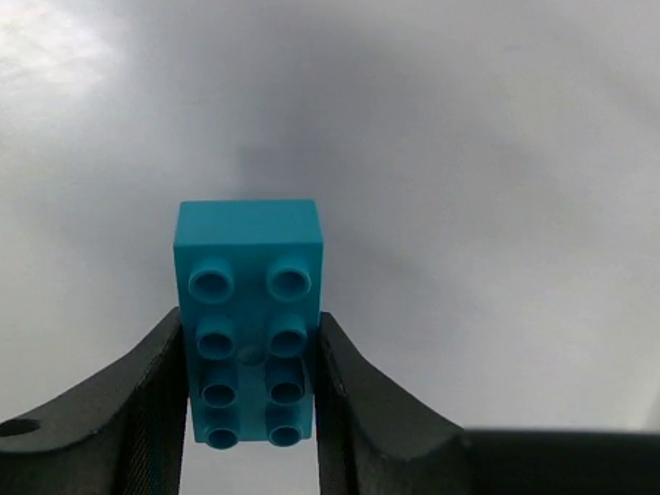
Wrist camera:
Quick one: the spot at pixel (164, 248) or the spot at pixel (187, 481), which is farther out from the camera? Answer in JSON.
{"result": "spot at pixel (187, 481)"}
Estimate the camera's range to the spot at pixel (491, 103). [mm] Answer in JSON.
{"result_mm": 178}
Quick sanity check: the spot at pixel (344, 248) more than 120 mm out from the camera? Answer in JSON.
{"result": true}
